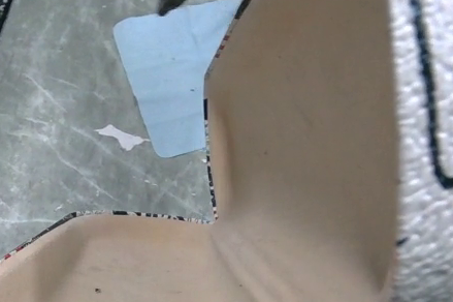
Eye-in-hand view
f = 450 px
Q: Estimate how much forward motion is left before the fingertips come level with the light-blue cloth seen at (166, 44). [millimetres] No need to be exact. Leave out the unit.
A: 278
